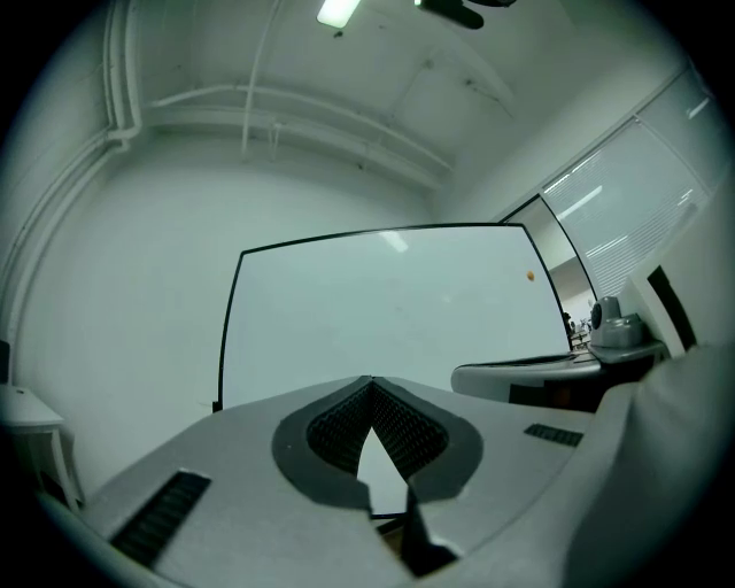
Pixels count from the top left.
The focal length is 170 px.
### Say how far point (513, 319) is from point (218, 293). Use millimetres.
1291 millimetres

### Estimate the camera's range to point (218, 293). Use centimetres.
76.4 centimetres

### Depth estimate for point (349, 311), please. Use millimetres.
478 millimetres

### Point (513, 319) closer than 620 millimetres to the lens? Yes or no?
Yes

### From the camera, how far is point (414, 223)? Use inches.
76.7 inches

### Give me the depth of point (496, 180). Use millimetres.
1366 millimetres

